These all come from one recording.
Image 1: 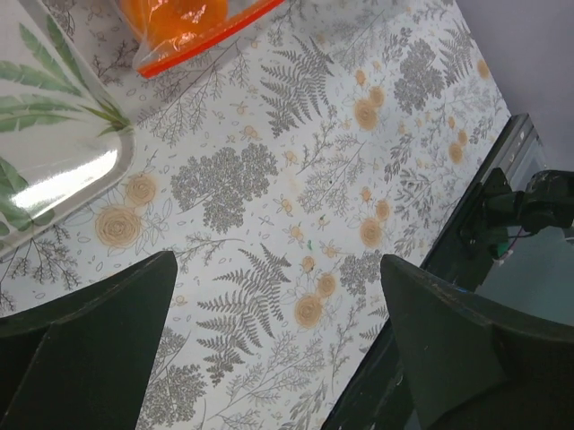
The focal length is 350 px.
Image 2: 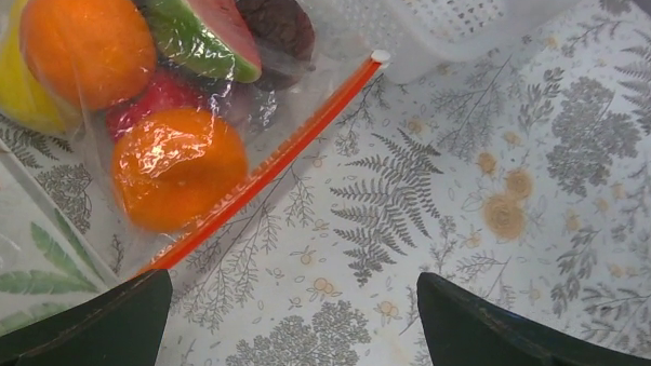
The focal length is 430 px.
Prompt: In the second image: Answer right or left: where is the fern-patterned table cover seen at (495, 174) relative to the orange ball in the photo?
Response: Right.

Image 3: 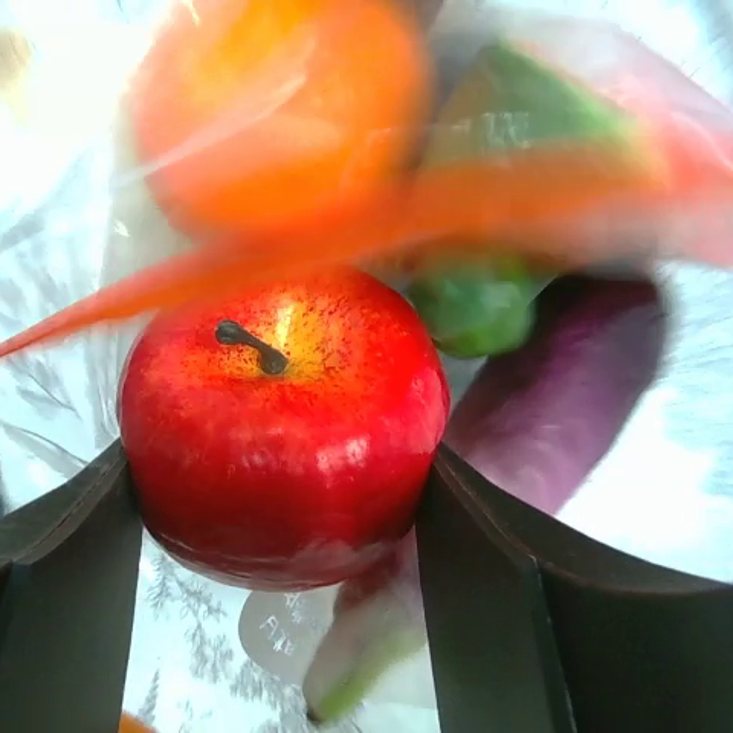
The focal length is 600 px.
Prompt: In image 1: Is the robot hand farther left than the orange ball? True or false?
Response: False.

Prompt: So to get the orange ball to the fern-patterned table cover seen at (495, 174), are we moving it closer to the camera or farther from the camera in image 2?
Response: Farther.

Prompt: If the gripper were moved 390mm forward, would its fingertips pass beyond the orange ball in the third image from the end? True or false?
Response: True.

